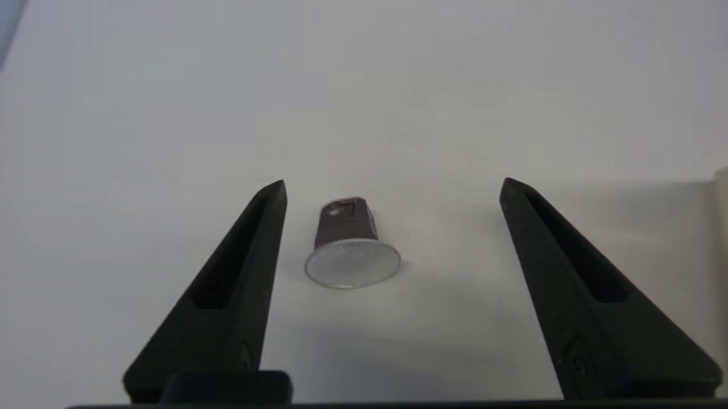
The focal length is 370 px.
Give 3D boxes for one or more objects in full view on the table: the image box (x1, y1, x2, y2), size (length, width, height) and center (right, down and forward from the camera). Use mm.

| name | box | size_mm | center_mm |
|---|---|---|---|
| brown coffee capsule | [305, 197, 401, 289] | [35, 34, 31] | [-8, 18, 148] |

